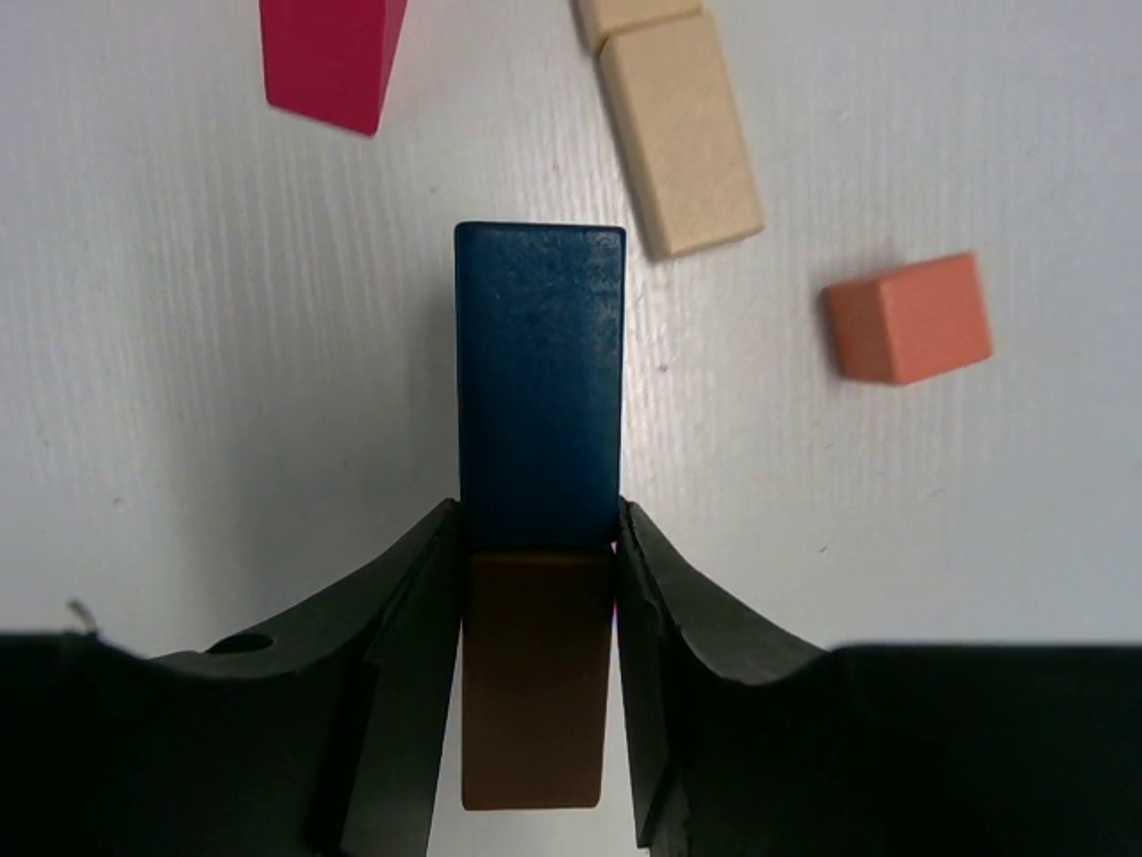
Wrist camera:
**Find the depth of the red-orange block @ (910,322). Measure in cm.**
Roughly 18 centimetres

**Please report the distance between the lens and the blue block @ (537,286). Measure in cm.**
Roughly 12 centimetres

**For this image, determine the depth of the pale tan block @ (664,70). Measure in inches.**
Roughly 7 inches

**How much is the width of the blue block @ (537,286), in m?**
Roughly 0.03 metres

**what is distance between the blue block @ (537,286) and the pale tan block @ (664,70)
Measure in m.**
Roughly 0.10 metres

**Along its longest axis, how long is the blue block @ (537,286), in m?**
Roughly 0.06 metres

